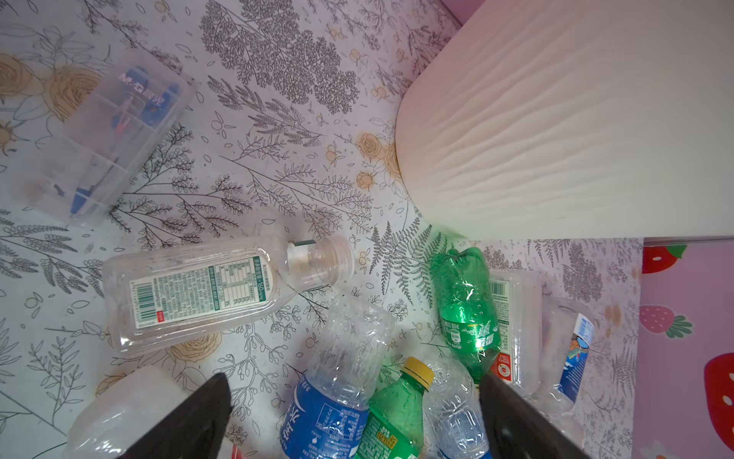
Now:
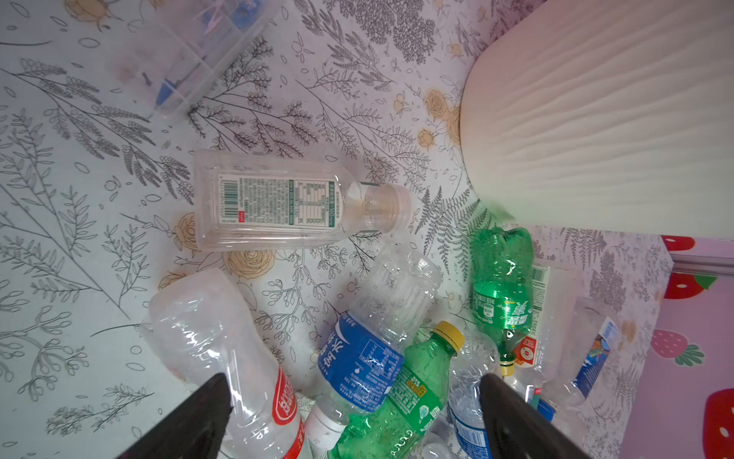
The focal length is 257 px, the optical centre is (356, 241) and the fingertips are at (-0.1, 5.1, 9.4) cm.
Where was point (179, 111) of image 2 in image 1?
[96, 214]
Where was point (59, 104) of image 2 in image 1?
out of view
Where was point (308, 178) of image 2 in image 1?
[229, 260]
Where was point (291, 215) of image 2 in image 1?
[216, 300]
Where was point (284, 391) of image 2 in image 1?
out of view
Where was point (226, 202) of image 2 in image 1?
[141, 306]
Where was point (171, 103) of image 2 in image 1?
[86, 210]
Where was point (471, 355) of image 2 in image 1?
[444, 386]
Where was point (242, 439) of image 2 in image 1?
out of view
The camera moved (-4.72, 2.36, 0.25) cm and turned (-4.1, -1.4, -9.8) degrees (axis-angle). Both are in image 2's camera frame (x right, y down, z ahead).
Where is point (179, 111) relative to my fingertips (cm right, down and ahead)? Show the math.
Match in image 1: (96, 214)
Lens distortion: small
With the camera's turn undone = (96, 214) rotated by (4.1, 1.4, 9.8) degrees = (114, 153)
Parallax in x = 114 - 179 = -65 px
Pixels from centre = 114 - 356 = -242 px
Depth = (focal length · move right - pixels from centre · move ahead) / parallax = (257 · (-4.72) - (-242) · 0.25) / (-65) = (-1213.04 - (-60.5)) / (-65) = -1152.54 / (-65) = 17.7 cm
Right of the camera ≈ -12.2 cm
Down from the camera ≈ -8.4 cm
From the fingertips = (right, down, depth) - fingertips = (-12.2, -8.4, 17.7) - (-0.1, 5.1, 9.4) = (-12.1, -13.5, 8.3) cm
If I closed now, would that point be between the fingertips? no
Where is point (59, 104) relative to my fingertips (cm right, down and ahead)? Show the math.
Match in image 1: out of view, so can't triangulate
Depth by eye ≈ 15.8 cm
Right of the camera ≈ -18.3 cm
Down from the camera ≈ -8.0 cm
From the fingertips = (right, down, depth) - fingertips = (-18.3, -8.0, 15.8) - (-0.1, 5.1, 9.4) = (-18.2, -13.1, 6.4) cm
If I closed now, would that point be between the fingertips? no
